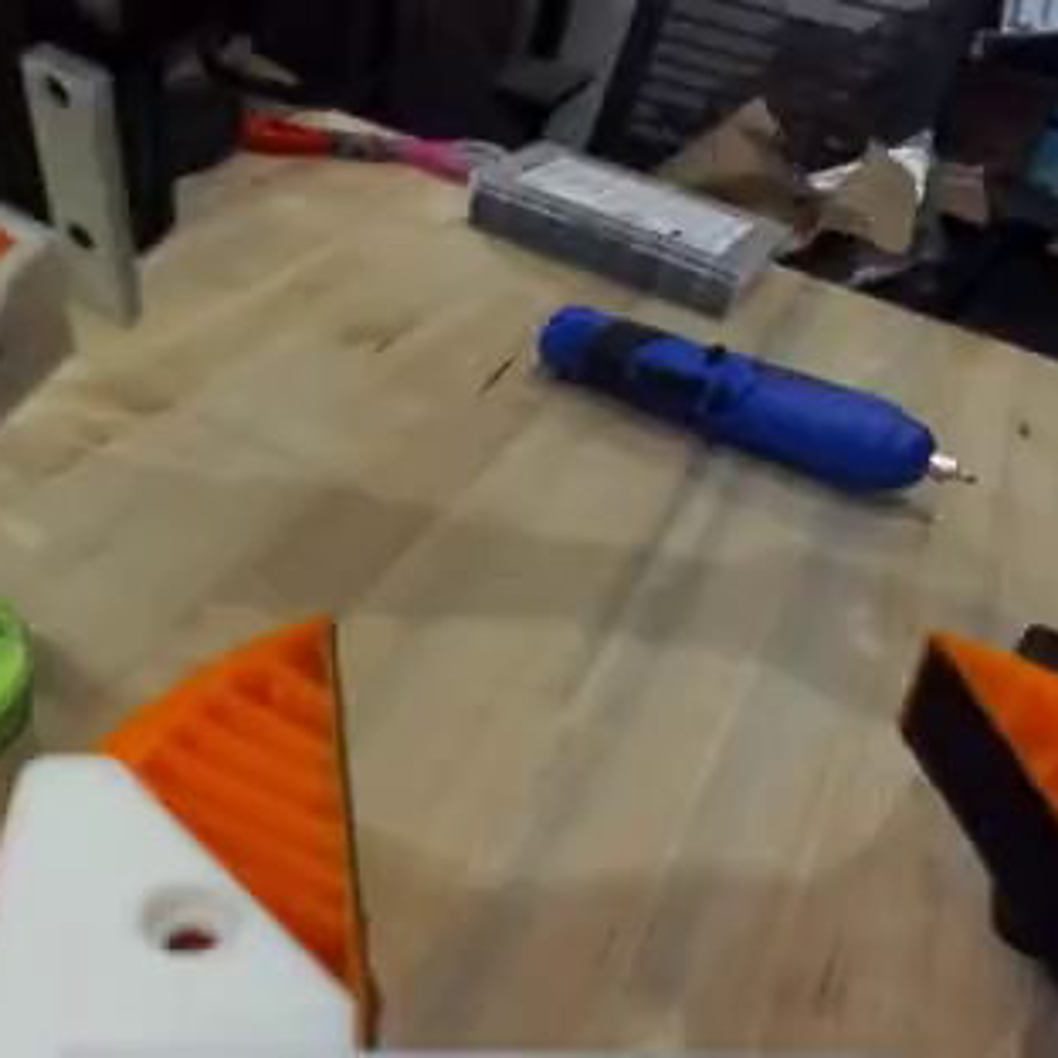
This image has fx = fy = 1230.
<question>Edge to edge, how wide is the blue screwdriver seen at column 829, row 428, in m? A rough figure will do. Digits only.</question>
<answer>0.04</answer>
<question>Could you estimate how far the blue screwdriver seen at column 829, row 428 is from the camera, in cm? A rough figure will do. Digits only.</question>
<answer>60</answer>
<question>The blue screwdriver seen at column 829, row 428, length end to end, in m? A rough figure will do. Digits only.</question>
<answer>0.24</answer>
